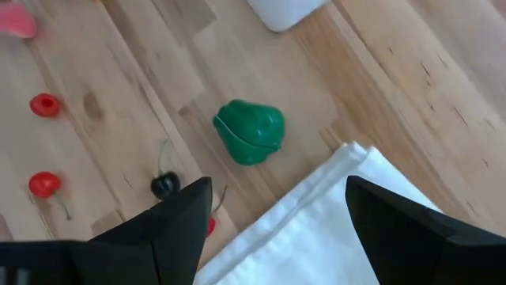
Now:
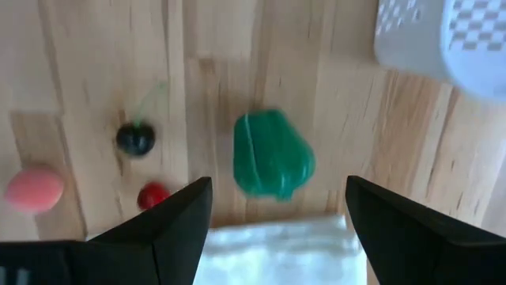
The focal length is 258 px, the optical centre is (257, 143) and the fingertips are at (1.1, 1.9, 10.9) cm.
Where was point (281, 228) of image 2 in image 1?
[304, 184]
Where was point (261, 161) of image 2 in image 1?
[240, 132]
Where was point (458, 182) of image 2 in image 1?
[409, 57]
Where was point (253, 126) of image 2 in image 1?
[223, 116]
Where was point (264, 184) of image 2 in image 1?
[250, 141]
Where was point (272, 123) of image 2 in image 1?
[234, 107]
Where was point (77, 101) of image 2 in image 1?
[124, 190]
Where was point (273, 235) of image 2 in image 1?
[300, 196]
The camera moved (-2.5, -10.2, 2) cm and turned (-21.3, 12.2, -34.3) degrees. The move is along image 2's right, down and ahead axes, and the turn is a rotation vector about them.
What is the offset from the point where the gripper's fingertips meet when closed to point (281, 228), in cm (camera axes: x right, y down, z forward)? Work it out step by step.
Same point in image 1: (304, 184)
Lens distortion: small
With the camera's turn undone = (304, 184) rotated by (21.3, -12.2, 34.3) degrees = (248, 95)
Shift in y = 95 - 228 = -133 px
Pixels from centre = 95 - 143 = -48 px
Depth = (focal length * move down - pixels from centre * move ahead) / shift = (258 * (-10.2) - (-48) * 2) / (-133) = (-2631.6 - (-96)) / (-133) = -2535.6 / (-133) = 19.1 cm
Right of the camera = (x - centre x) * depth / focal length = (281 - 257) * 19.1 / 258 = 1.8 cm
Down from the camera = (y - centre y) * depth / focal length = (228 - 143) * 19.1 / 258 = 6.3 cm
From the fingertips = (right, down, depth) - fingertips = (1.8, 6.3, 19.1) - (1.1, 1.9, 10.9) = (0.7, 4.4, 8.2) cm
Between the fingers? no
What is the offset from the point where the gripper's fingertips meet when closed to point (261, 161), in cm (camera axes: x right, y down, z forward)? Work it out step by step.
Same point in image 1: (240, 132)
Lens distortion: small
With the camera's turn undone = (240, 132) rotated by (21.3, -12.2, 34.3) degrees = (223, 6)
Shift in y = 6 - 161 = -155 px
Pixels from centre = 6 - 143 = -137 px
Depth = (focal length * move down - pixels from centre * move ahead) / shift = (258 * (-10.2) - (-137) * 2) / (-155) = (-2631.6 - (-274)) / (-155) = -2357.6 / (-155) = 15.2 cm
Right of the camera = (x - centre x) * depth / focal length = (261 - 257) * 15.2 / 258 = 0.2 cm
Down from the camera = (y - centre y) * depth / focal length = (161 - 143) * 15.2 / 258 = 1.1 cm
From the fingertips = (right, down, depth) - fingertips = (0.2, 1.1, 15.2) - (1.1, 1.9, 10.9) = (-0.9, -0.8, 4.3) cm
Between the fingers? no
